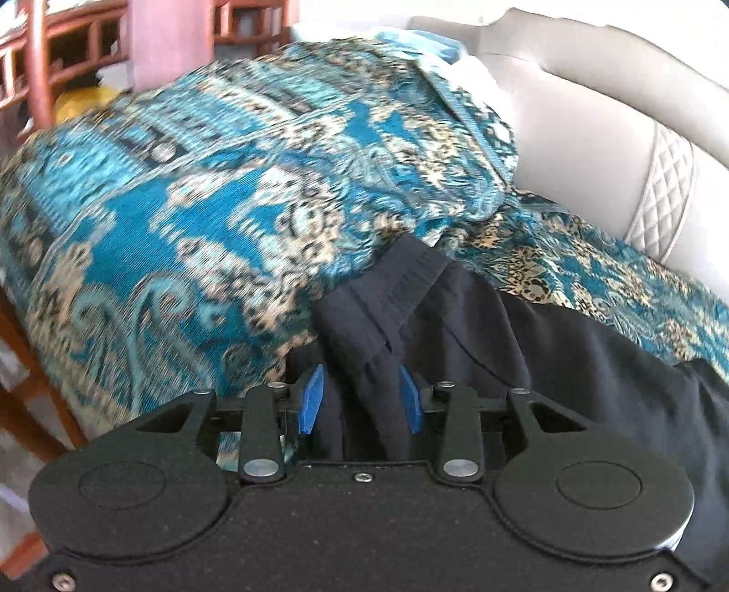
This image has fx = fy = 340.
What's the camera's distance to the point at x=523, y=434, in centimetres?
6.9 centimetres
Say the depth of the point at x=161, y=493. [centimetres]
4.5 centimetres
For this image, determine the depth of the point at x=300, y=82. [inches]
12.0 inches
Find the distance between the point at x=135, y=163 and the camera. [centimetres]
16.2 centimetres
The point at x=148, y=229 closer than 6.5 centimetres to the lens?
no
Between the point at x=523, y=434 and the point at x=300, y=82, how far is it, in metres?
0.356 metres
